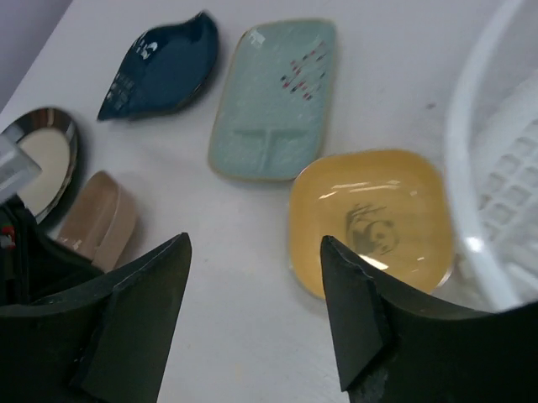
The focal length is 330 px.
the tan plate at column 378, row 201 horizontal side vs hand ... right
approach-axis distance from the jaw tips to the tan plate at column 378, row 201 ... 133 millimetres
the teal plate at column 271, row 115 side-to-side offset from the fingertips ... 8 millimetres to the right
